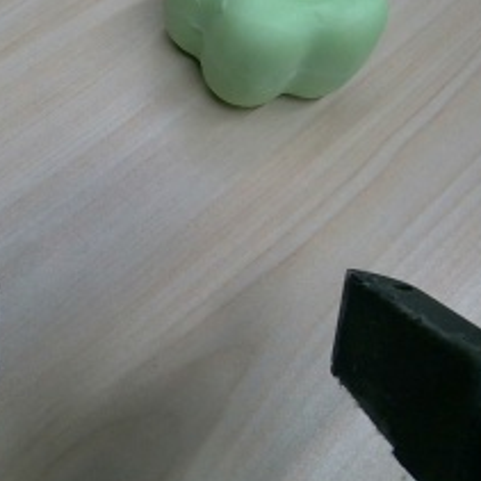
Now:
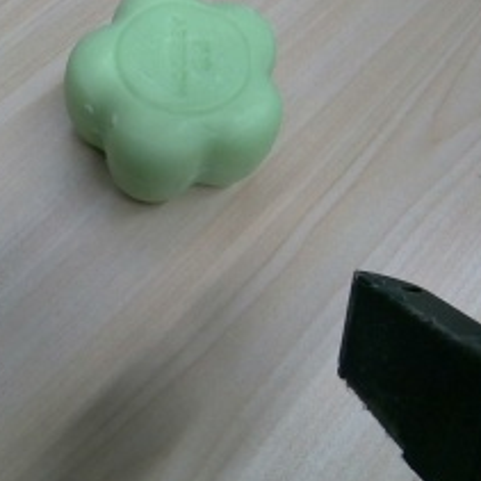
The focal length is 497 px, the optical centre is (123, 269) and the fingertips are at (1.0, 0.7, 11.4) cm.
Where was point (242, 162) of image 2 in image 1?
[342, 64]
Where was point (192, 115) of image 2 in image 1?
[304, 3]
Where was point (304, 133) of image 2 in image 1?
[394, 58]
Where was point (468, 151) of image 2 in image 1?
out of view
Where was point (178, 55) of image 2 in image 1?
out of view
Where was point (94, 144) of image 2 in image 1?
[186, 50]
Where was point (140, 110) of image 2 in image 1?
out of view
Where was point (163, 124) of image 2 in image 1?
[276, 8]
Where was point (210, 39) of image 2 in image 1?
out of view
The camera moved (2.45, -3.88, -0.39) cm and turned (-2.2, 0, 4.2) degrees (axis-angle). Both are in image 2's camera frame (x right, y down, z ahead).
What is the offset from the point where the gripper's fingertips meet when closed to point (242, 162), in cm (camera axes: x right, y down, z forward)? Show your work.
In image 1: (342, 64)
Lens distortion: small
With the camera's turn undone = (342, 64) rotated by (2.2, 0, -4.2) degrees = (329, 25)
Parallax in y = 25 - 162 = -137 px
Pixels from centre = 25 - 269 = -244 px
Depth = (focal length * move down - pixels from centre * move ahead) / parallax = (497 * (-3.88) - (-244) * (-0.39)) / (-137) = (-1928.36 - 95.16) / (-137) = -2023.52 / (-137) = 14.8 cm
Right of the camera = (x - centre x) * depth / focal length = (242 - 123) * 14.8 / 497 = 3.5 cm
Down from the camera = (y - centre y) * depth / focal length = (162 - 269) * 14.8 / 497 = -3.2 cm
From the fingertips = (right, down, depth) - fingertips = (3.5, -3.2, 14.8) - (1.0, 0.7, 11.4) = (2.5, -3.9, 3.4) cm
Between the fingers? no
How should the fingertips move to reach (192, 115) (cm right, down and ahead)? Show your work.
In image 1: (304, 3)
Lens distortion: small
With the camera's turn undone = (304, 3) rotated by (2.2, 0, -4.2) degrees = (287, -35)
Parallax in y = -35 - 115 = -150 px
Pixels from centre = -35 - 269 = -304 px
Depth = (focal length * move down - pixels from centre * move ahead) / parallax = (497 * (-3.88) - (-304) * (-0.39)) / (-150) = (-1928.36 - 118.56) / (-150) = -2046.92 / (-150) = 13.6 cm
Right of the camera = (x - centre x) * depth / focal length = (192 - 123) * 13.6 / 497 = 1.9 cm
Down from the camera = (y - centre y) * depth / focal length = (115 - 269) * 13.6 / 497 = -4.2 cm
From the fingertips = (right, down, depth) - fingertips = (1.9, -4.2, 13.6) - (1.0, 0.7, 11.4) = (0.9, -4.9, 2.2) cm
Between the fingers? no
